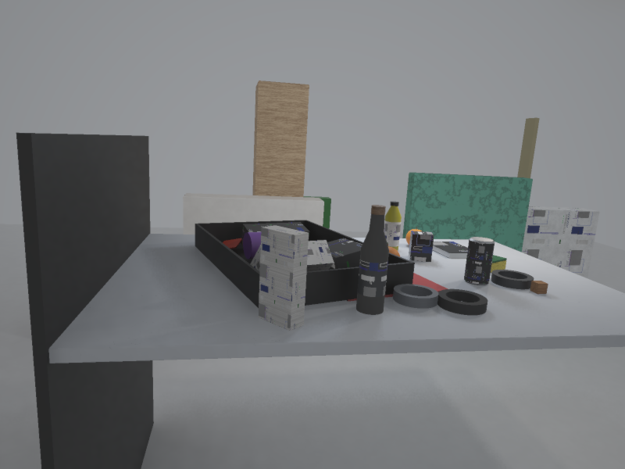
1. camera to the bottle at 373,266 longer than camera to the box at 421,246? (yes/no)
no
2. camera to the spot at 498,402 longer than camera to the spot at 295,288? (yes/no)
yes
3. camera to the spot at 441,459 longer than camera to the spot at 409,395? (yes/no)
no
4. camera to the spot at 229,242 longer than camera to the spot at 350,401? (yes/no)
no
5. How much distance lies between the box at 421,246 and the bottle at 373,266, point to point?
around 0.54 metres
